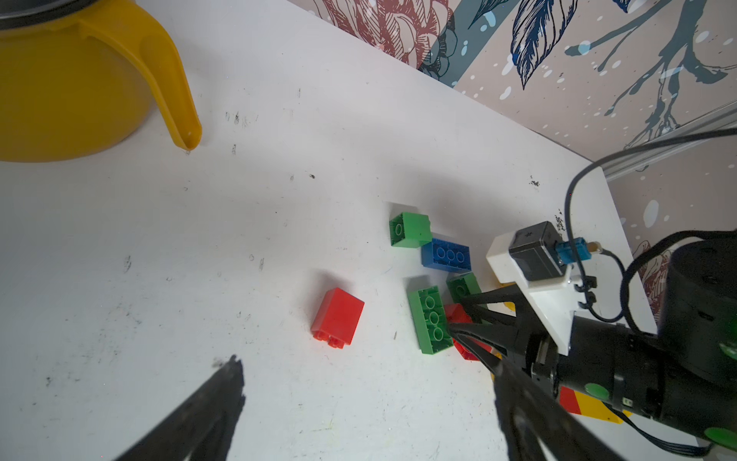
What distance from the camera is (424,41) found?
453 mm

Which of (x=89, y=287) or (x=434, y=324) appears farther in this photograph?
(x=434, y=324)

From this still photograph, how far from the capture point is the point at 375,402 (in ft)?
0.832

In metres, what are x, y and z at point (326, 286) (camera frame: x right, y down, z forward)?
(-0.041, 0.059, 0.268)

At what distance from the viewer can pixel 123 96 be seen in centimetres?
19.2

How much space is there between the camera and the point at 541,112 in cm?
59.1

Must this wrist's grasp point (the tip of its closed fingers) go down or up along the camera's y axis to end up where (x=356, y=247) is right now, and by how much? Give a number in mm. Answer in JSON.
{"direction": "up", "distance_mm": 27}

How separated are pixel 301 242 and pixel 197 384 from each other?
137mm

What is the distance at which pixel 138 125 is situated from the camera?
22.9 cm

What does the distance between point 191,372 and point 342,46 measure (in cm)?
42.4

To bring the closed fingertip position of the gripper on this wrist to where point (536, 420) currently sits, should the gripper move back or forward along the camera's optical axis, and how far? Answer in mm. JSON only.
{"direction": "back", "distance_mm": 23}

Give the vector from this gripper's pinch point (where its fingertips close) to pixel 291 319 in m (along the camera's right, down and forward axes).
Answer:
(-0.071, 0.032, 0.148)

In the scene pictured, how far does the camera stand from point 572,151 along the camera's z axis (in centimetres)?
69.9

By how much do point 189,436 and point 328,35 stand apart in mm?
455

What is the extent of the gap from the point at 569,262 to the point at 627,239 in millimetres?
745

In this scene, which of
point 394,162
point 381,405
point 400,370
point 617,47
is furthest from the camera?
point 617,47

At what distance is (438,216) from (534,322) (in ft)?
0.587

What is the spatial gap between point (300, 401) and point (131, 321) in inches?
5.69

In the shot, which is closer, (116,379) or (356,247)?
(116,379)

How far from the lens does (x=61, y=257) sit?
18.8 cm

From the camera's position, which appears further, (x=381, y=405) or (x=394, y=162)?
(x=394, y=162)

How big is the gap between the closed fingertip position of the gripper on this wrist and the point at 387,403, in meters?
0.201

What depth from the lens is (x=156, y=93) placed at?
0.166 metres

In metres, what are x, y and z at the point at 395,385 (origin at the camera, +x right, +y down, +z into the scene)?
(0.029, 0.155, 0.267)

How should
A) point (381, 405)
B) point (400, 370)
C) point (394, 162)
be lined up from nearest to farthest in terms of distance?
1. point (381, 405)
2. point (400, 370)
3. point (394, 162)

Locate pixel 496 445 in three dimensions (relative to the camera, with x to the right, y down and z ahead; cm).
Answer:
(15.0, 23.8, 29.8)

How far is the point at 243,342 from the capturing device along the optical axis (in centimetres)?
22.1
